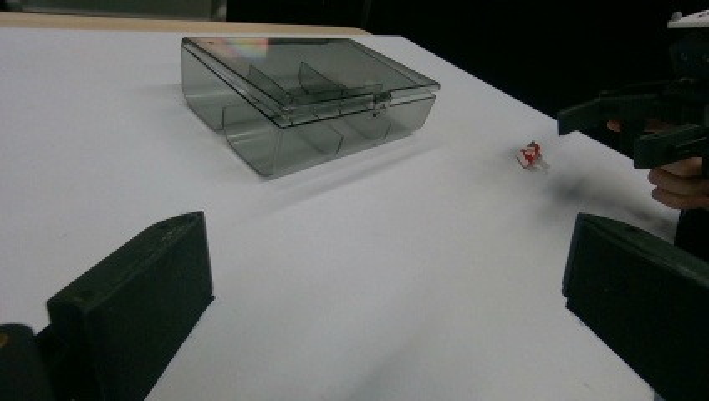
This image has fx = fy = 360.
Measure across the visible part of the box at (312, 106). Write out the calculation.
Actual size ≈ 20.9 cm
Opposite edges: (191, 106), (430, 106)
Size in pixels = 430 − 191 = 239 px
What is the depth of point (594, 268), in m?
0.079
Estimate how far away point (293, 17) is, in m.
2.306
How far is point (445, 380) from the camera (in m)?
0.176
